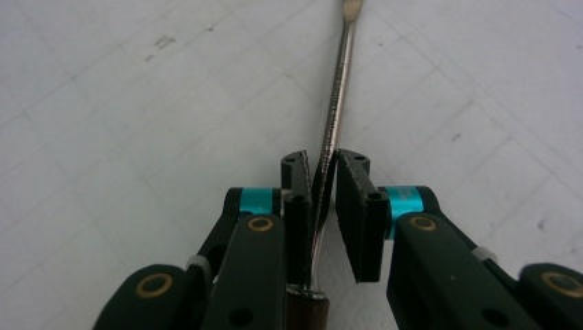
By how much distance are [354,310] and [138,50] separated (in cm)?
13.4

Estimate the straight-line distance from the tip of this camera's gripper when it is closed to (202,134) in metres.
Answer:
0.05

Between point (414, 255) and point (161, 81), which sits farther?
point (161, 81)

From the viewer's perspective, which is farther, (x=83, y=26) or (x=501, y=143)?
(x=83, y=26)

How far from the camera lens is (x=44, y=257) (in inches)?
4.26

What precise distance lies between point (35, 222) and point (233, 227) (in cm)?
9.2

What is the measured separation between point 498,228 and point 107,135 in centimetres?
15.1

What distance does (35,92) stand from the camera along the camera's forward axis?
0.12 metres

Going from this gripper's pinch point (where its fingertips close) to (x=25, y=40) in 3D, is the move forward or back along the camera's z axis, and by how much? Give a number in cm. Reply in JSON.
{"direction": "forward", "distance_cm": 1.9}

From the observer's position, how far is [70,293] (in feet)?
0.34

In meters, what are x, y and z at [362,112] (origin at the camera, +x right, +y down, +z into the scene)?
(0.028, -0.021, 0.117)

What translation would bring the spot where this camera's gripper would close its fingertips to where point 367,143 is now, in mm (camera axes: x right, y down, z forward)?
(20, -15, 1)

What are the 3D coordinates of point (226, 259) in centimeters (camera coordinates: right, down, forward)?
(-1.2, 1.7, 5.4)

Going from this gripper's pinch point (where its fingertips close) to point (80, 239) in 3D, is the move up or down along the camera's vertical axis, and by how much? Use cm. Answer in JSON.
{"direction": "down", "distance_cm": 2.1}

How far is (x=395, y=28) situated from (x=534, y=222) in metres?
0.09

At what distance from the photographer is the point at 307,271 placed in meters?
0.08

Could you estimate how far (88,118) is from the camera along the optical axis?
0.12 metres

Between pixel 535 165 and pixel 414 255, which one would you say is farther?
pixel 535 165

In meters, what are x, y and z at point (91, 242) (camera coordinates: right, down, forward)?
(-0.073, 0.029, 0.109)

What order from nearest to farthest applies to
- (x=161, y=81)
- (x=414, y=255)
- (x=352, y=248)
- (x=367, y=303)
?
(x=414, y=255), (x=352, y=248), (x=367, y=303), (x=161, y=81)

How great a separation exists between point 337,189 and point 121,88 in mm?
99

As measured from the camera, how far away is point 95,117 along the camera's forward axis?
0.12 meters

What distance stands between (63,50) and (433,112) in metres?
0.16

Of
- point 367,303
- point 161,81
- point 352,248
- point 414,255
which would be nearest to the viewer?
point 414,255

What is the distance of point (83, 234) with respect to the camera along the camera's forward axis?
110 mm

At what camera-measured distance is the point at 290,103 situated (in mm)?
119

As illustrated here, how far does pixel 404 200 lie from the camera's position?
0.07m
